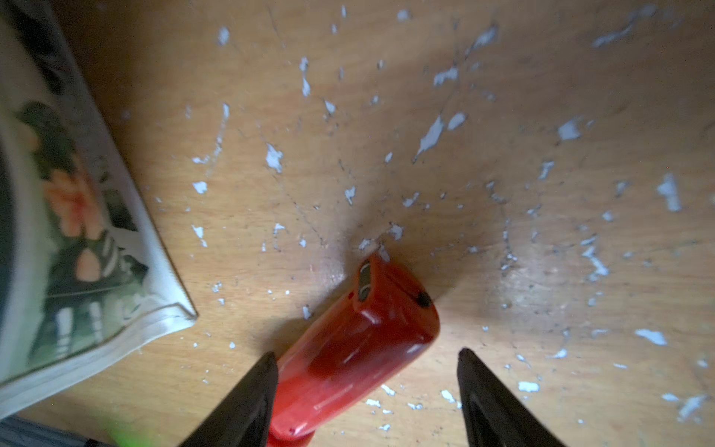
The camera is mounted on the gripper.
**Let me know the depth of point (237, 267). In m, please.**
0.139 m

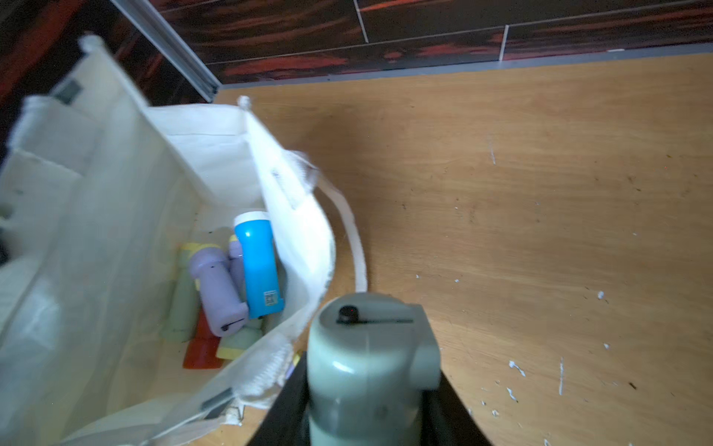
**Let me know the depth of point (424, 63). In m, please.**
0.462 m

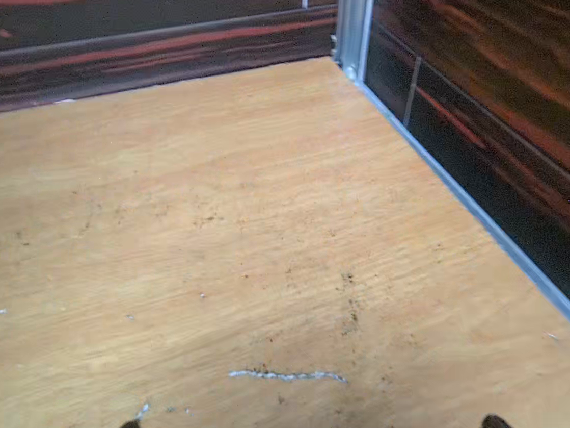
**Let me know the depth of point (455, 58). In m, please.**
0.328 m

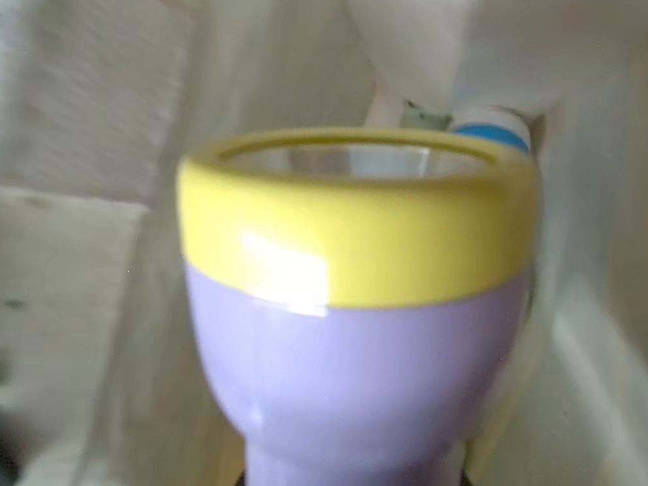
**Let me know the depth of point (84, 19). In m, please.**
0.078 m

